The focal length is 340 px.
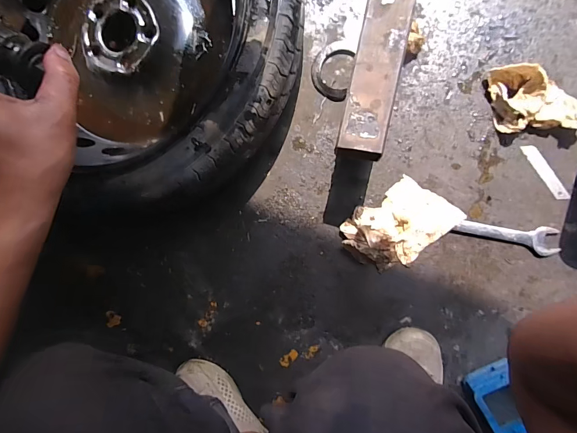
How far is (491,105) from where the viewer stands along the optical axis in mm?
555

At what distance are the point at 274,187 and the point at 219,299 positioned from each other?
23.0 centimetres

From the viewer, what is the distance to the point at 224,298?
62.7 centimetres

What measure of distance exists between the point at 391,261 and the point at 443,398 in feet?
1.234

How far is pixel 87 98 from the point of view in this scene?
0.648m

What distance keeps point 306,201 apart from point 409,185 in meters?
0.171

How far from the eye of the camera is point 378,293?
23.11 inches

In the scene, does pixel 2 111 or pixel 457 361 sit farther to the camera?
pixel 457 361

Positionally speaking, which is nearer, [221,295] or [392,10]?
[392,10]

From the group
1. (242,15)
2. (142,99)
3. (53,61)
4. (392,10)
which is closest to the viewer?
(53,61)

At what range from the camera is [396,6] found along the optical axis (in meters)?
0.428

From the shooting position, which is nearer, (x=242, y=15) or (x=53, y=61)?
(x=53, y=61)

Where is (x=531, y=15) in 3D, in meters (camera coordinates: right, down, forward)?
(0.379, -0.314, 0.548)

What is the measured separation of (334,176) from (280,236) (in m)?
0.141

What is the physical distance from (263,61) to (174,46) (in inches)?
9.17

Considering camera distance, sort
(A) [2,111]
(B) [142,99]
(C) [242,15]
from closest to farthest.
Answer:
(A) [2,111] → (C) [242,15] → (B) [142,99]

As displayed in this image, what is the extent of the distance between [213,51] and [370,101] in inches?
13.37

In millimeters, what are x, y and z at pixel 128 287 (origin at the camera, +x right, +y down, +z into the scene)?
(-315, 139, 658)

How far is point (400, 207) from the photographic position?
22.13 inches

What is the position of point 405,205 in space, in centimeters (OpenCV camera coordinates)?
(19.0, -1.7, 56.2)

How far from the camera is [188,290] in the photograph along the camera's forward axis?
2.088 feet

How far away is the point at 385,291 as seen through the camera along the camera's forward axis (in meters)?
0.587

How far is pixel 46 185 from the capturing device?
0.800ft
